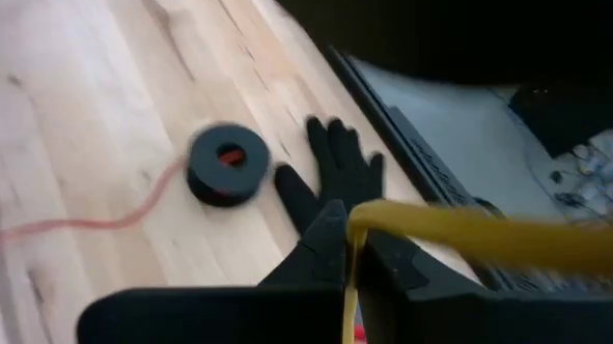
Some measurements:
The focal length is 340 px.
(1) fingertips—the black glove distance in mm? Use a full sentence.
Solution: The black glove sits 227 mm from the gripper's fingertips.
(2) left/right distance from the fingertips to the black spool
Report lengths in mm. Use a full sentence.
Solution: The arm's lateral step to align the jaws with the black spool is 84 mm to the left.
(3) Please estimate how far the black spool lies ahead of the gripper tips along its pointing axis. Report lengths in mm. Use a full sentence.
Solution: Counting only the direction the gripper points, the black spool is ahead of the jaw tips by 167 mm.
